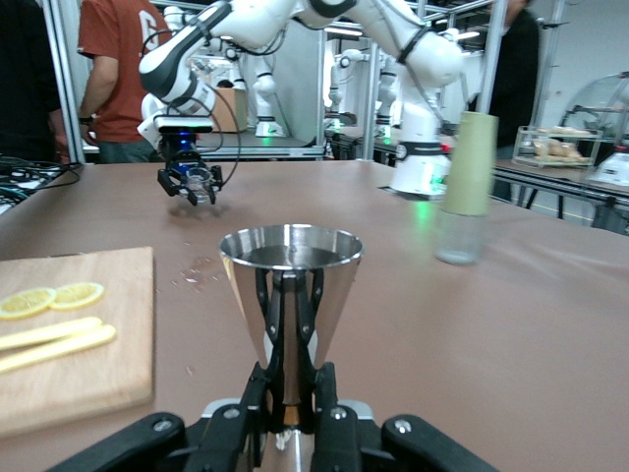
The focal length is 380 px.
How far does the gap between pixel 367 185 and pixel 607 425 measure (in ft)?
3.165

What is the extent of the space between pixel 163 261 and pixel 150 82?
43.8cm

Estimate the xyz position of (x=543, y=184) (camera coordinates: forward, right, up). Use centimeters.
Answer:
(160.0, 95.2, 23.5)

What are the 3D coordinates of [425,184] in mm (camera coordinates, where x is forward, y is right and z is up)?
(1047, 294, 153)

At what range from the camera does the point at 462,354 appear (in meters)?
0.390

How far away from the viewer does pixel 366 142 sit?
5.718ft

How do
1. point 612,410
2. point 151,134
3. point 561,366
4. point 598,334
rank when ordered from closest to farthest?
point 612,410 < point 561,366 < point 598,334 < point 151,134

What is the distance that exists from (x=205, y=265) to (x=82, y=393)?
0.981 ft

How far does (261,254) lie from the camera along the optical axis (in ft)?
0.464

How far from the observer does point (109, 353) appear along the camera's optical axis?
13.41 inches

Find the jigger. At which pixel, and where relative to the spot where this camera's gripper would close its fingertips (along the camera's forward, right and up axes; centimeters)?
(291,285), offset (-5.8, 0.3, 5.0)

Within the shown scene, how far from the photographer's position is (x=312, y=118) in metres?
2.453

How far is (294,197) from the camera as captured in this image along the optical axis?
102.7cm

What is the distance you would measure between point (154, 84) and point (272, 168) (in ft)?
2.316

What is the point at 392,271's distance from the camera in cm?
58.3

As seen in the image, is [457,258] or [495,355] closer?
[495,355]

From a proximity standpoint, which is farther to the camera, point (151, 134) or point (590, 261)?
point (151, 134)

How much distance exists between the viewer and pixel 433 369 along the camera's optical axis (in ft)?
1.201
